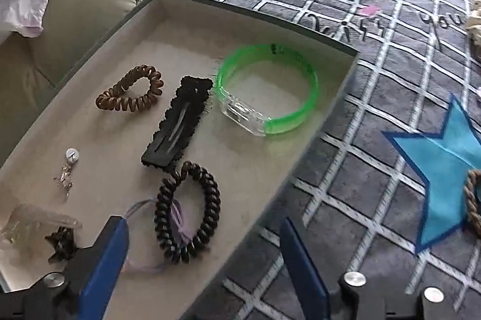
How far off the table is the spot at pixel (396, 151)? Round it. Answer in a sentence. The spot at pixel (396, 151) is 0 cm above the table.
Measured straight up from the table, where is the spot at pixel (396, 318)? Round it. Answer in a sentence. The spot at pixel (396, 318) is 10 cm above the table.
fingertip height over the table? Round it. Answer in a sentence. The tool tip's height over the table is 6 cm.
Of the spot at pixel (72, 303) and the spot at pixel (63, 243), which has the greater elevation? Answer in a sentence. Of the spot at pixel (72, 303) and the spot at pixel (63, 243), the spot at pixel (72, 303) is higher.
